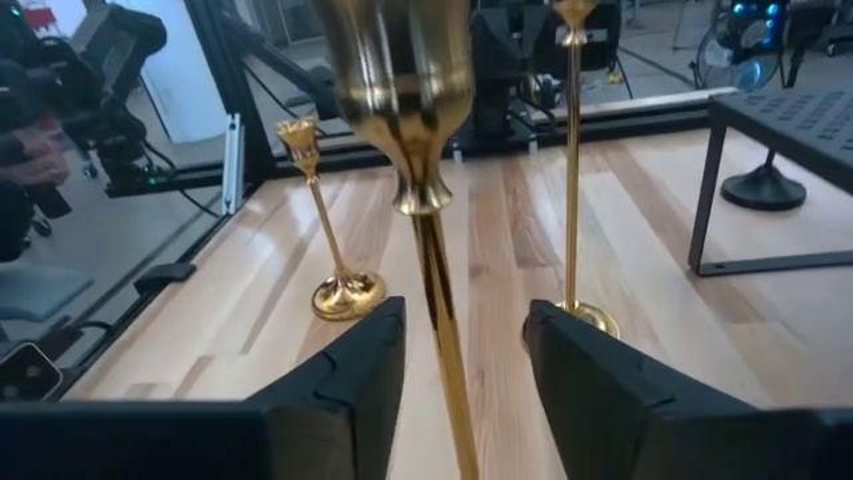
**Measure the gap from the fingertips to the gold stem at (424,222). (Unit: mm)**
approx 40 millimetres

